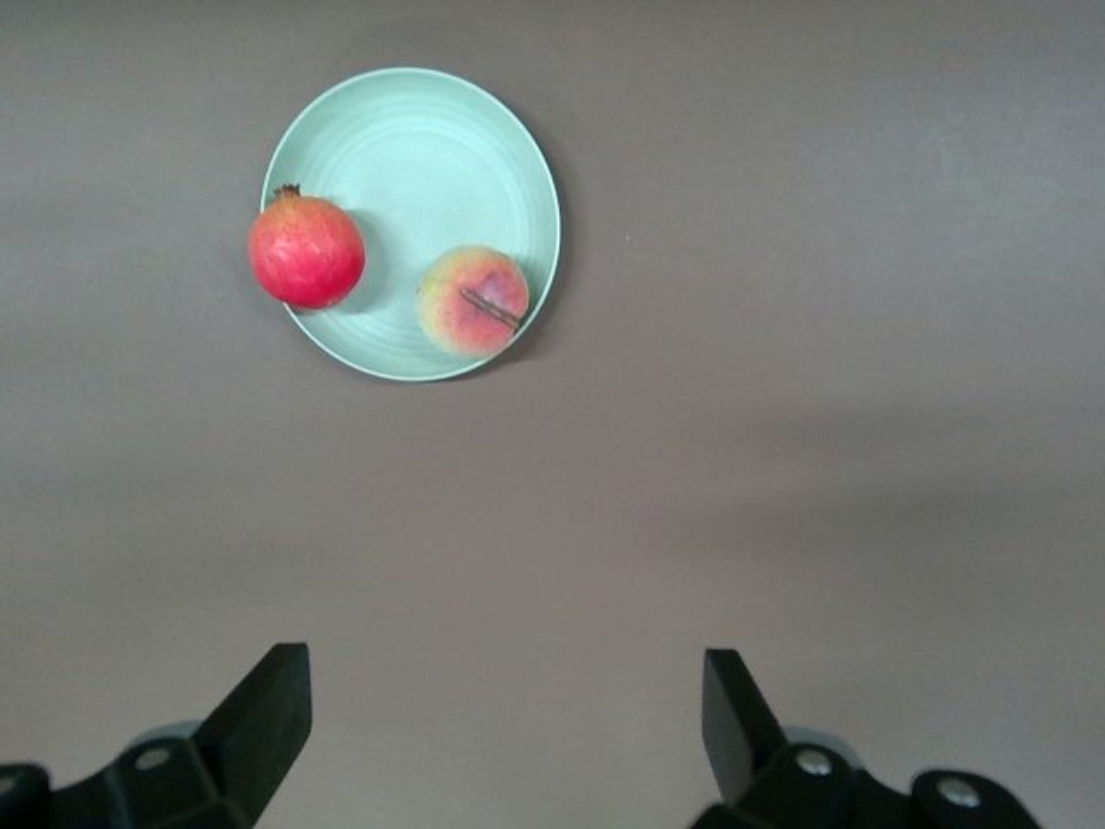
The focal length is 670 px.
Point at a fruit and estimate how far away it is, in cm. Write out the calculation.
Position in the image: (473, 294)
Edge pixels: (448, 349), (497, 250)
Size in pixels = √((497 - 448)² + (349 - 250)²) = 110 px
True size ≈ 8.0 cm
Distance = focal length × true size / size in pixels = 670 × 8.0 / 110 = 48.7 cm
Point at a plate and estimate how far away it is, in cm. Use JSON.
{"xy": [416, 151], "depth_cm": 51.0}
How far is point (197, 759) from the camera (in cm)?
10.9
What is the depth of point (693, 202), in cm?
50.9
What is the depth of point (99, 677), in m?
0.603
